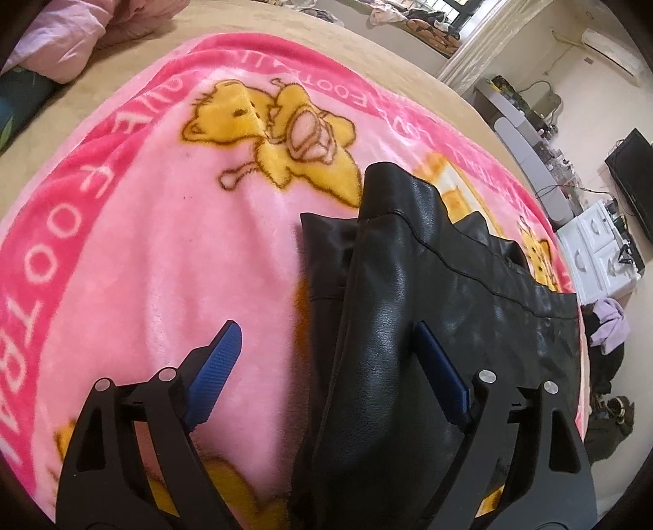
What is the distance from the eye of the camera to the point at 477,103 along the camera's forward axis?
1.970 meters

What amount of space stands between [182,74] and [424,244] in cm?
33.9

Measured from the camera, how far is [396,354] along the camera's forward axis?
10.4 centimetres

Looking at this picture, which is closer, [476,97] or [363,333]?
[363,333]

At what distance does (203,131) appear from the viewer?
18.9 cm

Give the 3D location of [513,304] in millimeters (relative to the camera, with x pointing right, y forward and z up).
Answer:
(180, 190, -43)

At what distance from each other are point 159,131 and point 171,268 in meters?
0.140

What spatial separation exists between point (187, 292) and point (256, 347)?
51 mm

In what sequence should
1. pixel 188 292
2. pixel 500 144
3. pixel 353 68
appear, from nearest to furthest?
pixel 188 292, pixel 353 68, pixel 500 144

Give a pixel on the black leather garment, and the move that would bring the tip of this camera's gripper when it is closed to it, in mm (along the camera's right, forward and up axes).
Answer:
[408,294], offset (41, -11, 18)

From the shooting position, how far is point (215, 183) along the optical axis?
0.169m

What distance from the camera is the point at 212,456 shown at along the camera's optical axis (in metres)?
0.089

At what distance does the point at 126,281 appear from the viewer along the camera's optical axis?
0.113 meters

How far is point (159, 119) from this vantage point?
17.4 centimetres

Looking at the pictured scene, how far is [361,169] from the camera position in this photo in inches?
9.81

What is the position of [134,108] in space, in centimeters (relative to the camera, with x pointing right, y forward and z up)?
(-19.7, 16.6, 15.6)

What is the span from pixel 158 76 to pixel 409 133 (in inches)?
15.45

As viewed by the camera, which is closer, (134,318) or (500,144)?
(134,318)
